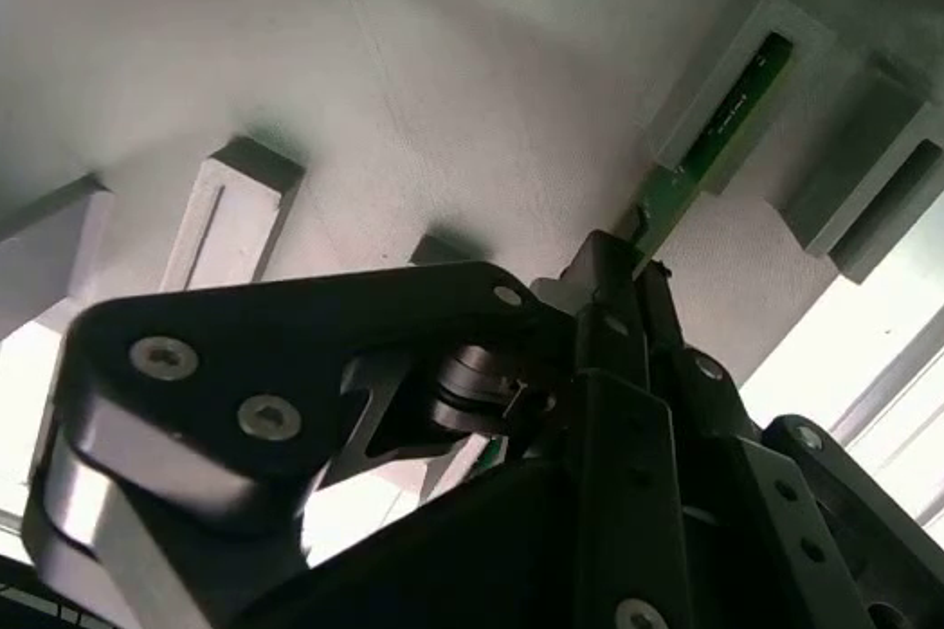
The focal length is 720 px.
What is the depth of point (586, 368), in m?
0.108
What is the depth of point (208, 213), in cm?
15.4
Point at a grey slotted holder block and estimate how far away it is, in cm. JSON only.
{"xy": [898, 152], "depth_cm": 13.3}
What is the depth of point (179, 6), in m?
0.144
